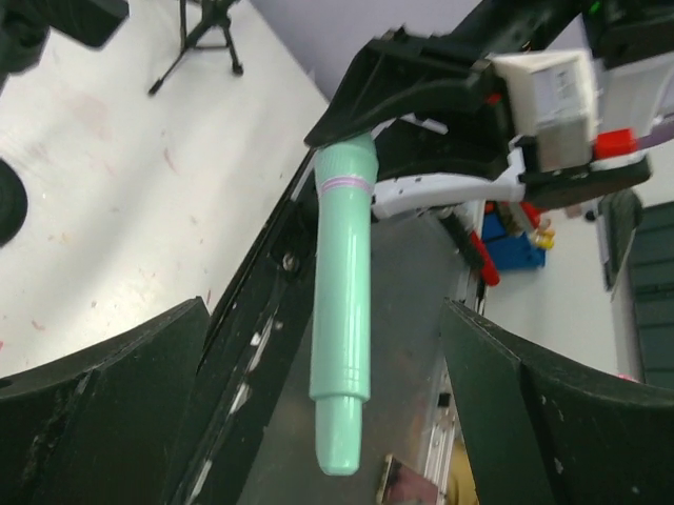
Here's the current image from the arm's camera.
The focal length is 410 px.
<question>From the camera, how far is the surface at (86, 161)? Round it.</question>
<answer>About 44 cm</answer>
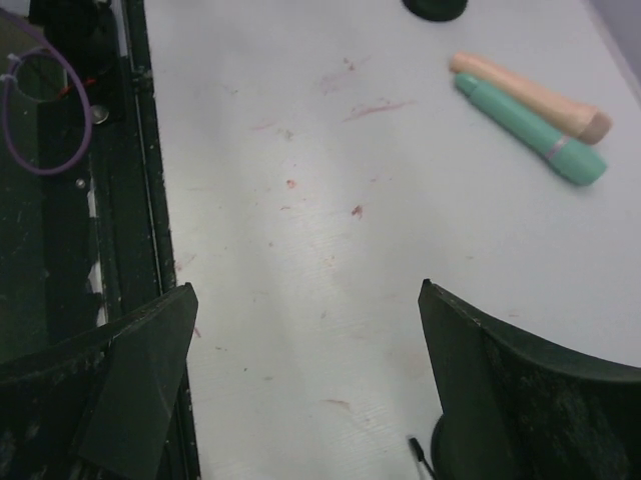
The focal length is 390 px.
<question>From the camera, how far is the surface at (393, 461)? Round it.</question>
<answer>About 42 cm</answer>
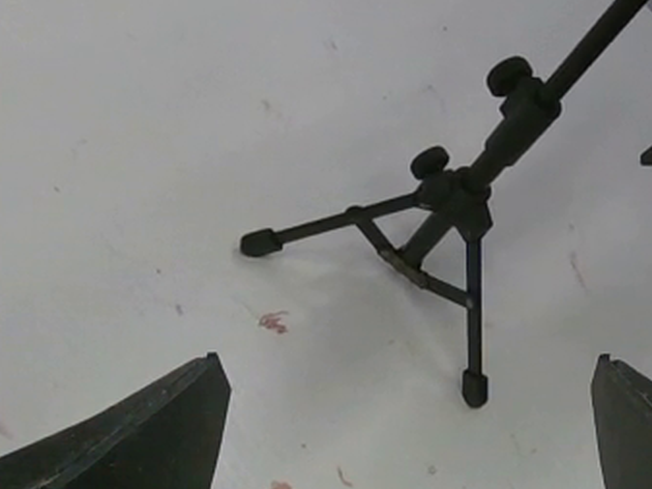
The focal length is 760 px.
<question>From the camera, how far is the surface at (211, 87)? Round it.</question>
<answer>About 49 cm</answer>
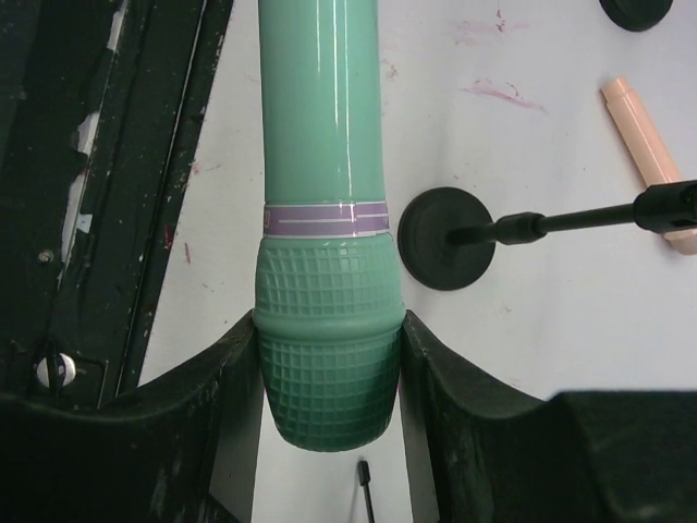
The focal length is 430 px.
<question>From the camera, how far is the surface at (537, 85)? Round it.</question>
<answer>About 50 cm</answer>
